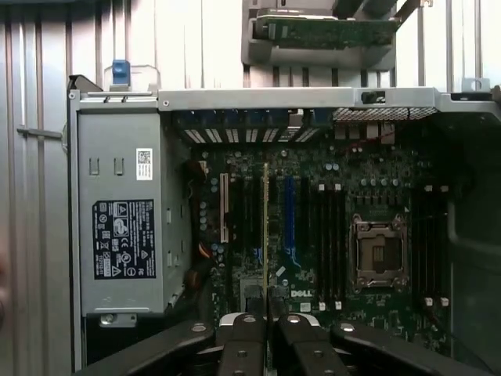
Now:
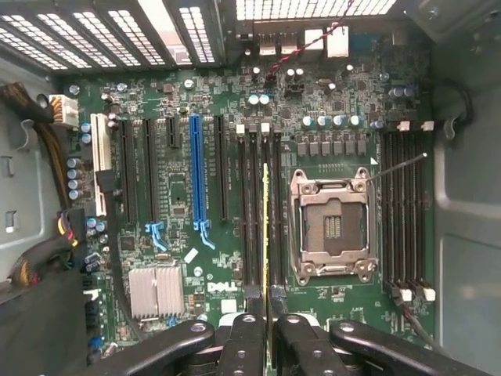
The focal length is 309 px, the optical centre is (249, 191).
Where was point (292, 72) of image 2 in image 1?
[355, 150]
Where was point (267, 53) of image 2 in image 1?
[339, 138]
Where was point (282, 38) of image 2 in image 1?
[350, 129]
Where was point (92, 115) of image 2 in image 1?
[221, 174]
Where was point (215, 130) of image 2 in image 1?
[302, 186]
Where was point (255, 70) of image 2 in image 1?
[331, 147]
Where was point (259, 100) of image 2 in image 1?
[332, 167]
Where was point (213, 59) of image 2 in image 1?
[305, 140]
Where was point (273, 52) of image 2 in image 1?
[344, 137]
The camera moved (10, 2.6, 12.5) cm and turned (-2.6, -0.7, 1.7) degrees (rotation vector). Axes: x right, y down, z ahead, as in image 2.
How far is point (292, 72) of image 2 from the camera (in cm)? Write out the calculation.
In image 1: (355, 150)
Lens distortion: small
Without the rotation = (355, 150) rotated by (2.6, 0.7, -1.7) degrees = (359, 132)
Disparity in x = 359 - 292 = 67 px
Pixels from centre = 359 - 249 = 110 px
Depth = (focal length × move right - pixels from centre × move ahead) / disparity = (309 × 10 - 110 × 12.5) / 67 = (3090 - 1375) / 67 = 1715 / 67 = 25.6 cm
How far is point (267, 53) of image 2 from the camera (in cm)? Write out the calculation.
In image 1: (339, 138)
Lens distortion: small
Without the rotation = (339, 138) rotated by (2.6, 0.7, -1.7) degrees = (342, 120)
Disparity in x = 342 - 267 = 75 px
Pixels from centre = 342 - 249 = 93 px
Depth = (focal length × move right - pixels from centre × move ahead) / disparity = (309 × 10 - 93 × 12.5) / 75 = (3090 - 1162.5) / 75 = 1927.5 / 75 = 25.7 cm
